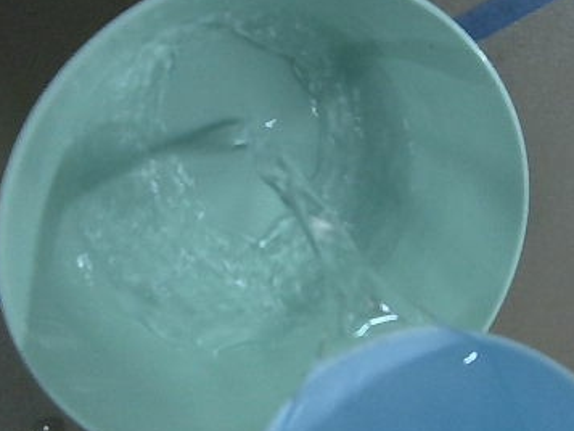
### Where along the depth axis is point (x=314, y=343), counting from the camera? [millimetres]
213

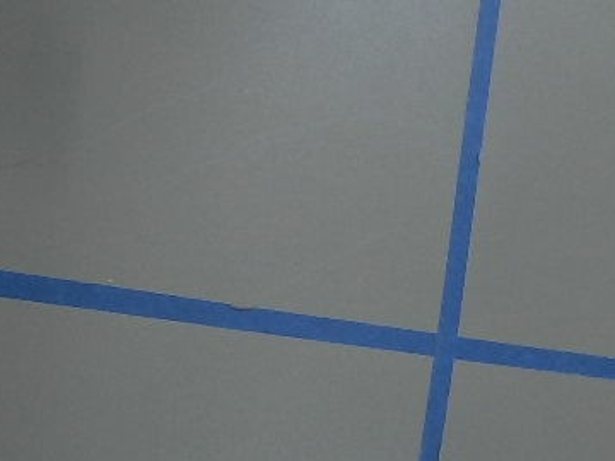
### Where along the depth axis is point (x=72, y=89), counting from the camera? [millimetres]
297

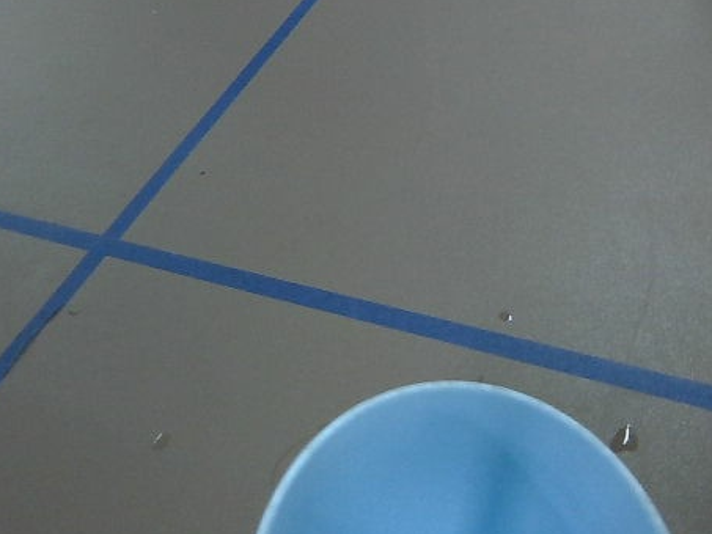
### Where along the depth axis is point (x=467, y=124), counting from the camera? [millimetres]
367

